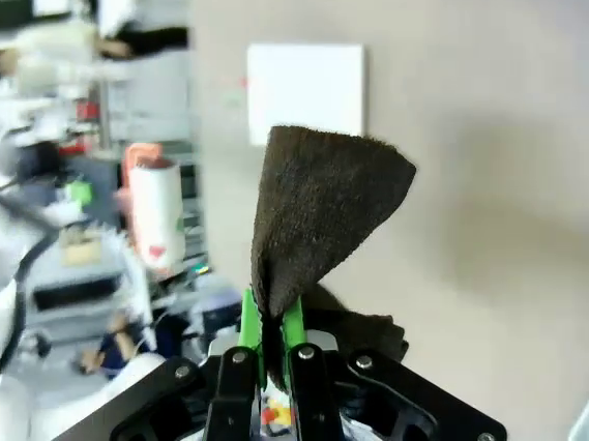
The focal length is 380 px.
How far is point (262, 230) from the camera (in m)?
0.131
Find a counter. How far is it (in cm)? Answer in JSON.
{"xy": [486, 151], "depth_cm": 26.7}
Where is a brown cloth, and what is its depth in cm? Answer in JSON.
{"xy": [325, 204], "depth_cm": 12.0}
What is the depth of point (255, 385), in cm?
8.9
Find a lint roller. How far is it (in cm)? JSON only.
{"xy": [156, 217], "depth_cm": 34.4}
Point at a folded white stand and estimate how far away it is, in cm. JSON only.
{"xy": [306, 89], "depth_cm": 38.8}
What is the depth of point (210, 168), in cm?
75.3
